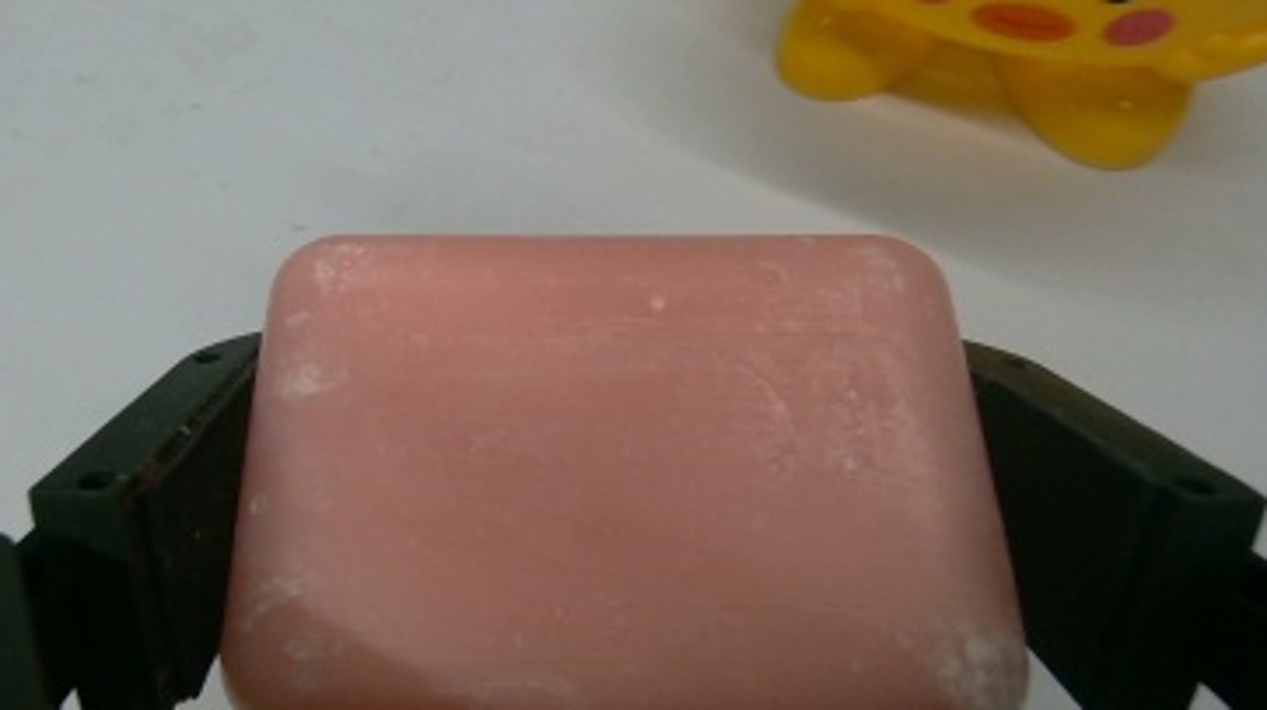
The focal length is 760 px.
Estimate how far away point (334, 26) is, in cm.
20.8
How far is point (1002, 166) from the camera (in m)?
0.169
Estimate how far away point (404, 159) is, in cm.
18.4
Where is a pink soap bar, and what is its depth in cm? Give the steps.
Pixel: (621, 522)
Edge pixels: (243, 489), (988, 489)
Apparent size = 988 − 243 = 745 px
Physical size ≈ 7.2 cm
Depth = focal length × physical size ÷ apparent size = 760 × 7.2 ÷ 745 = 7.3 cm
